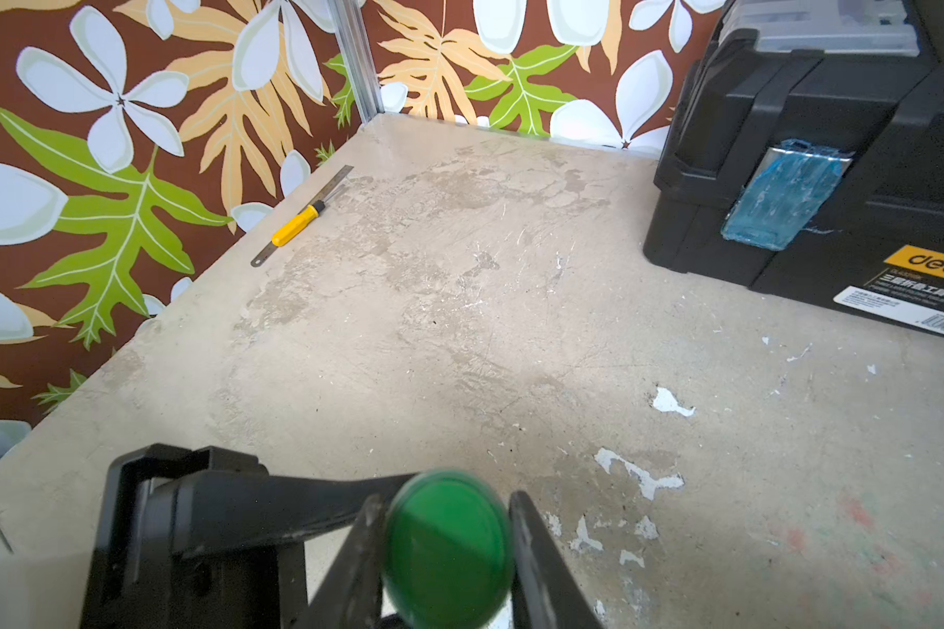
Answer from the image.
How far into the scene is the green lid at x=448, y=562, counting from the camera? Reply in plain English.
Its depth is about 8.2 cm.
